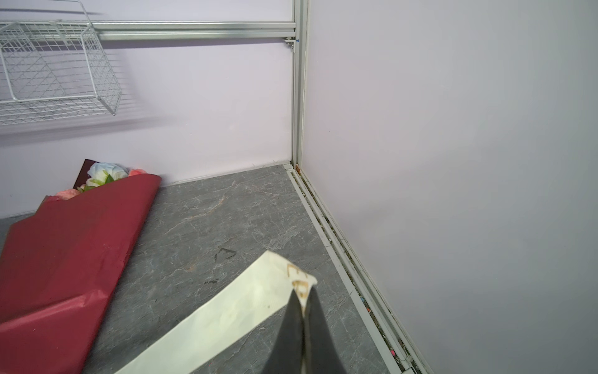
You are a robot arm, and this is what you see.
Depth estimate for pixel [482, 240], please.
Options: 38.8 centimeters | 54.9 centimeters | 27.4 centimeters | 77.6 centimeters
27.4 centimeters
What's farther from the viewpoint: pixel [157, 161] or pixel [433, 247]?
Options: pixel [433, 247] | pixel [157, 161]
pixel [157, 161]
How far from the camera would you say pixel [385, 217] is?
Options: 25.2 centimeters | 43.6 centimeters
43.6 centimeters
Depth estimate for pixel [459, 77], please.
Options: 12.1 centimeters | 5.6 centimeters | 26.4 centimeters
26.4 centimeters
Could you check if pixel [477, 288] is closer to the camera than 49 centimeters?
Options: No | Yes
Yes
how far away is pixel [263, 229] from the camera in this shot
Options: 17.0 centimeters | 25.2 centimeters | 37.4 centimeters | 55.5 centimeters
55.5 centimeters
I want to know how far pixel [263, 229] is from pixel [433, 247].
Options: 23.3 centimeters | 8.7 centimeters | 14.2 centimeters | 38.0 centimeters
38.0 centimeters
